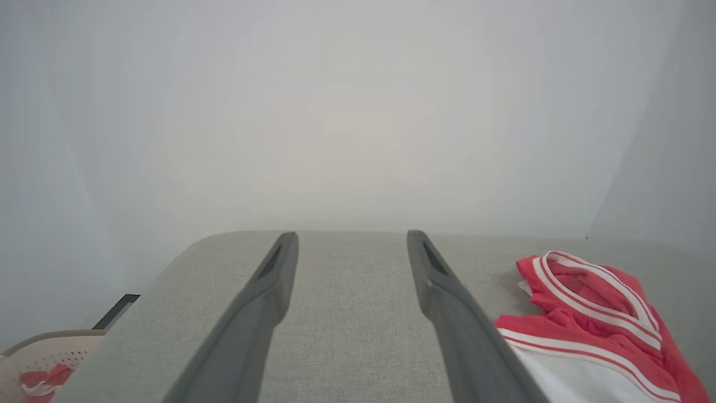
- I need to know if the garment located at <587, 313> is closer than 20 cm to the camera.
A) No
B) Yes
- A) No
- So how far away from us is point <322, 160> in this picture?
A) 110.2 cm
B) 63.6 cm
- B) 63.6 cm
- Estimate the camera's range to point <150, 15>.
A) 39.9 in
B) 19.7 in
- B) 19.7 in
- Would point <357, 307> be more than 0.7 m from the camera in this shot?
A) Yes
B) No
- B) No
